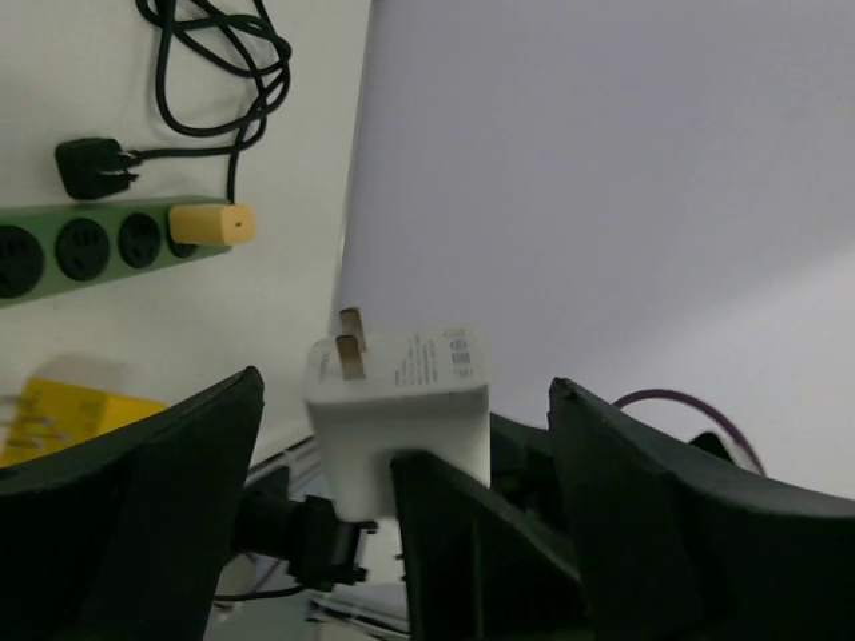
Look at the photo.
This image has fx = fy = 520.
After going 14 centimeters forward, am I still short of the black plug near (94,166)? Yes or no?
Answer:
yes
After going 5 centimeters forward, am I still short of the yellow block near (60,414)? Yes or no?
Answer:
yes
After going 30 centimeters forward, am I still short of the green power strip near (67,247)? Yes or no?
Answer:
no
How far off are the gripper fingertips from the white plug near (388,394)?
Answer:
0.008 meters
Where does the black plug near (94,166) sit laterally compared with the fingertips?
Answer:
0.199 meters left
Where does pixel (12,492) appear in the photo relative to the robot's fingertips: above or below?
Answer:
below
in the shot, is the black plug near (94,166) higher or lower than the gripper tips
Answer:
higher
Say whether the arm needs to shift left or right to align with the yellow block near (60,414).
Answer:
left
